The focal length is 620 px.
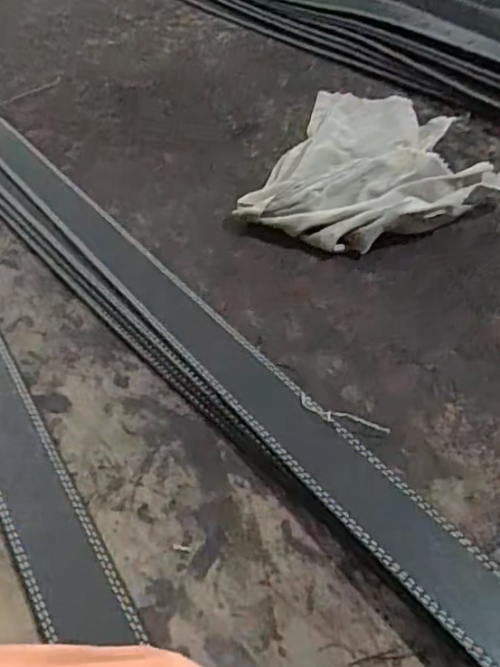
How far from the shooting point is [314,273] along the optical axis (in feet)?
1.253

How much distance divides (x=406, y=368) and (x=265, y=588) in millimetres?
137

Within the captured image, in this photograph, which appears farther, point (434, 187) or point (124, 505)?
point (434, 187)

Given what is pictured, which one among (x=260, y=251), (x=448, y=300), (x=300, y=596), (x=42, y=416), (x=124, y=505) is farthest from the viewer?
(x=260, y=251)

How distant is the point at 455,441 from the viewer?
0.291m

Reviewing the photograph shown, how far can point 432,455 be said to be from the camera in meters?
0.287

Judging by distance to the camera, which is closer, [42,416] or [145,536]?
[145,536]

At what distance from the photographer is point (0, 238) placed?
42.0 cm

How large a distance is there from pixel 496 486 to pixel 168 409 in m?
0.157

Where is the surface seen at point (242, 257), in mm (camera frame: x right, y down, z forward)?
(-5, -49, 394)

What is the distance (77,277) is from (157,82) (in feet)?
0.958

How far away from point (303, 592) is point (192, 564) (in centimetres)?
4.6

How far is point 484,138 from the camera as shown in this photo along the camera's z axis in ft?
1.622

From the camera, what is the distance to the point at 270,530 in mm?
265

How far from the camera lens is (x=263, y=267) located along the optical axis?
1.264 feet

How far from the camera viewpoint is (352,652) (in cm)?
22.9

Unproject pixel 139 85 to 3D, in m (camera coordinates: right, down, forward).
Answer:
(-0.106, -0.239, 0.592)

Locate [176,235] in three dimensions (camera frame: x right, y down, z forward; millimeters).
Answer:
(-49, -66, 414)

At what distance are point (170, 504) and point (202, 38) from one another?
583 millimetres

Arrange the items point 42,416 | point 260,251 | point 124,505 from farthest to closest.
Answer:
1. point 260,251
2. point 42,416
3. point 124,505

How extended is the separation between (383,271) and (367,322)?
0.151ft

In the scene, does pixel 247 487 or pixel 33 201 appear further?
pixel 33 201

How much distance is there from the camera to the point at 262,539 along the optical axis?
0.262 m
